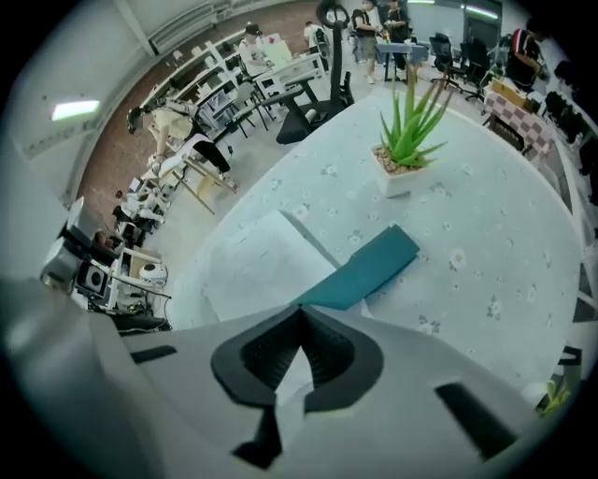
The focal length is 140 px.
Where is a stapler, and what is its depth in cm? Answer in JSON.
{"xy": [363, 270], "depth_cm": 9.3}
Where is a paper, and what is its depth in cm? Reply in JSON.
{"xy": [262, 266], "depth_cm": 18.1}
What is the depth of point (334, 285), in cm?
9.3
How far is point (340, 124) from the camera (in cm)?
22.7
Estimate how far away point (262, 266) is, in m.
0.181
